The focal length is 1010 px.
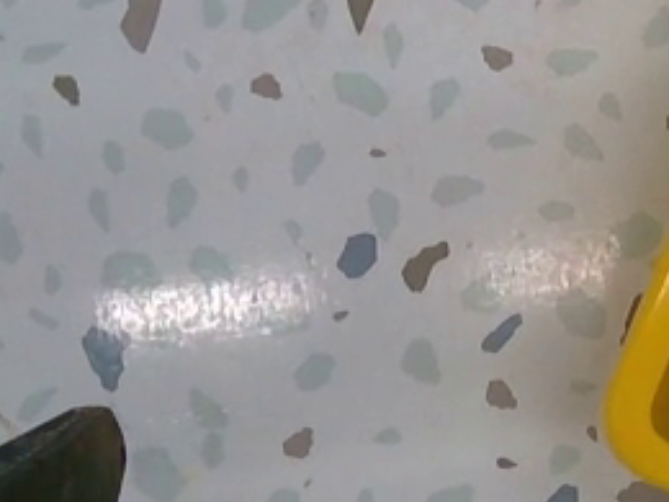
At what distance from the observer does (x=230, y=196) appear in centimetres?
34.1

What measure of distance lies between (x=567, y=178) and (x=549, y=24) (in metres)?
0.054

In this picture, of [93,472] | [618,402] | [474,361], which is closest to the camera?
[93,472]

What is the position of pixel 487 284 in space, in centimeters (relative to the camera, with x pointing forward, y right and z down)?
(32.7, 5.1, 1.1)

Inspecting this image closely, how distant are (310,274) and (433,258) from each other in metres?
0.041

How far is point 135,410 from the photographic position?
1.099 feet

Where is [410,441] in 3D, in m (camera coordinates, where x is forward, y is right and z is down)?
(0.323, 0.025, 0.061)

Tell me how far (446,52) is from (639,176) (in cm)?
7.7

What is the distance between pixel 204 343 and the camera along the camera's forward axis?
33.5cm

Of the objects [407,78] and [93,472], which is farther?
[407,78]

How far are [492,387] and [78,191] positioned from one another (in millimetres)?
152

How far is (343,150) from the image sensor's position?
1.112 feet

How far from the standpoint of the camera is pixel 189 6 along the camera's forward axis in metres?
0.353

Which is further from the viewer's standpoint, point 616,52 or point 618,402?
point 616,52

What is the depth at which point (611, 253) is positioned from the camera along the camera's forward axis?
0.323 meters

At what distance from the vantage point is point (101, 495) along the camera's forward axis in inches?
5.68

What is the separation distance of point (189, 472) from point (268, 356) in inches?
1.76

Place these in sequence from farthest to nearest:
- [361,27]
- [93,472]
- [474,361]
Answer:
[361,27] → [474,361] → [93,472]

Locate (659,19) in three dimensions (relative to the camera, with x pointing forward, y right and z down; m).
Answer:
(0.333, 0.111, -0.079)

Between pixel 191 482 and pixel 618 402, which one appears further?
pixel 191 482

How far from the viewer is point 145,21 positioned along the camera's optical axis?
35.4cm

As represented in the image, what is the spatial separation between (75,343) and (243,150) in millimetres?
84

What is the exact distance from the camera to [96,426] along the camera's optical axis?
0.469 ft
